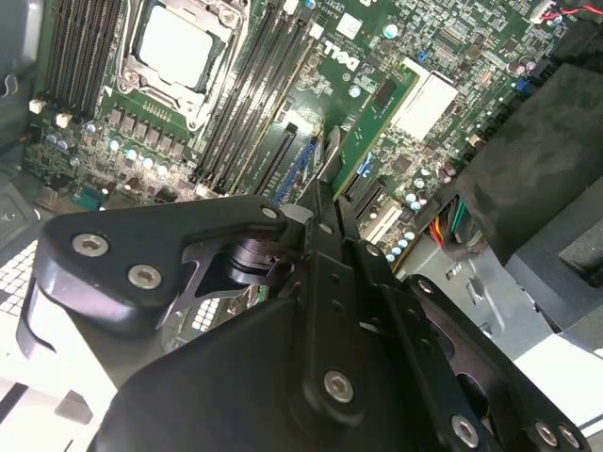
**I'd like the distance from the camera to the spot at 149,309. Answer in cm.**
7.0 cm

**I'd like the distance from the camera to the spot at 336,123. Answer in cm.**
27.7 cm

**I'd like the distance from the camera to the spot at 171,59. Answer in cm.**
25.6 cm

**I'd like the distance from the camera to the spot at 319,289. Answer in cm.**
8.8 cm

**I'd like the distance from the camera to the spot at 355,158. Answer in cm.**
16.0 cm

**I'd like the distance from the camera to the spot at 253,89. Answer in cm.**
26.6 cm

